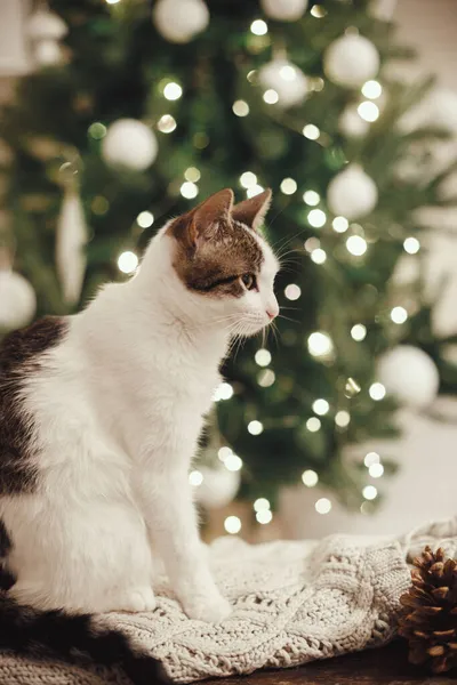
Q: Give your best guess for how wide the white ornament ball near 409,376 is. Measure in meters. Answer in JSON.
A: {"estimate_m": 0.08}
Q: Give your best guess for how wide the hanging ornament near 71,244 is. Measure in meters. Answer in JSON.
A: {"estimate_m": 0.03}
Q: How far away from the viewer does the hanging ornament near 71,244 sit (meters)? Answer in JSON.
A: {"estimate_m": 1.27}
